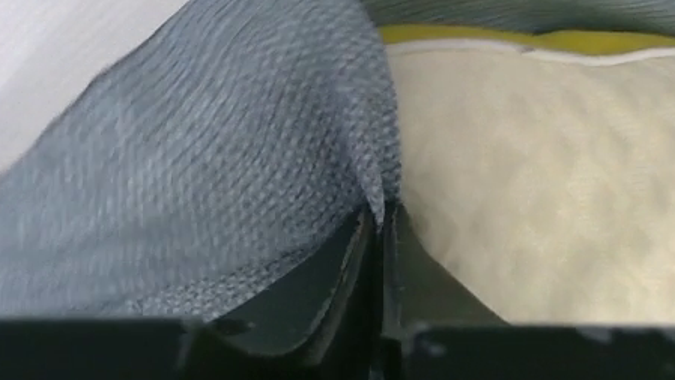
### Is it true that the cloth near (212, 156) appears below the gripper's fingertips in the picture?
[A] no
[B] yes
[A]

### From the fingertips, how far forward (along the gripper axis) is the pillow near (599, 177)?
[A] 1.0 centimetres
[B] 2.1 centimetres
[B]

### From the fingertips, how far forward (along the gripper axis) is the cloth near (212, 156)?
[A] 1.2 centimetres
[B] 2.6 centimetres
[A]

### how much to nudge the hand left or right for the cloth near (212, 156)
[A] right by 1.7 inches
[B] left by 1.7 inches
[B]

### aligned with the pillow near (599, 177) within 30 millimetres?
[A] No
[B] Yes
[A]

